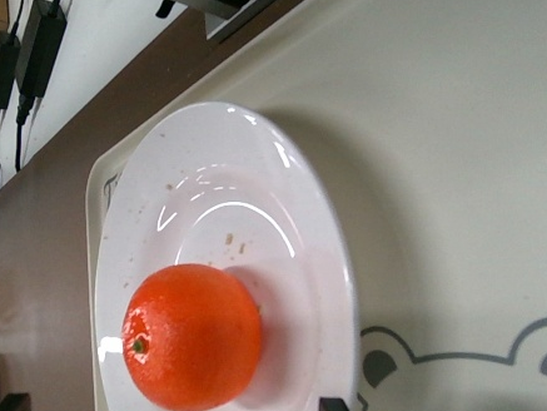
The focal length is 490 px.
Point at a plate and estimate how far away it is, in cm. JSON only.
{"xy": [217, 191], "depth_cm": 26.8}
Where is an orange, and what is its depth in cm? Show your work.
Position in the image: (192, 320)
Opposite edges: (123, 338), (260, 338)
Size in the image = 260 − 123 = 137 px
True size ≈ 6.6 cm
Distance = focal length × true size ÷ size in the image = 490 × 6.6 ÷ 137 = 23.6 cm
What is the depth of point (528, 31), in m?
0.162
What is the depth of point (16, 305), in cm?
64.1
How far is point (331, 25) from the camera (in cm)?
22.9
